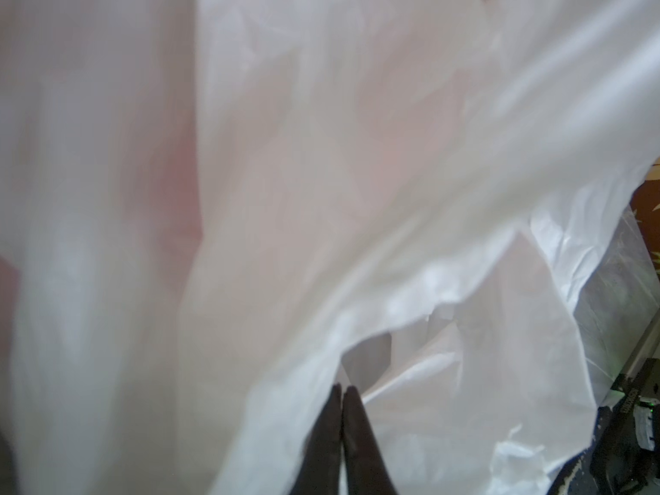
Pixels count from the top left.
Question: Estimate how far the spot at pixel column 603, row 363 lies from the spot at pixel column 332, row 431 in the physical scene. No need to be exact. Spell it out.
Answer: Three hundred fifty-three millimetres

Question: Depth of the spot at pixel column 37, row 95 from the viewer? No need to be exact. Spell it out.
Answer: One hundred twelve millimetres

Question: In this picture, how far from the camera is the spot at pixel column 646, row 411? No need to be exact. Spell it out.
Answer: Two hundred sixty-five millimetres

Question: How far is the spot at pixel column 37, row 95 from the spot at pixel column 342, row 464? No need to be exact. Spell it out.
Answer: One hundred fifty-nine millimetres

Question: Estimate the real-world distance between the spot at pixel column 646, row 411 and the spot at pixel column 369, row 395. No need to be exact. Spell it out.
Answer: Three hundred twenty-two millimetres

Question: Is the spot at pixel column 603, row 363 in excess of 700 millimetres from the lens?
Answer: Nope

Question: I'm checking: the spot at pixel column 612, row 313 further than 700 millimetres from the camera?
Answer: Nope

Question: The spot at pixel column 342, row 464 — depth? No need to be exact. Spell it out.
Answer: Seventy-one millimetres

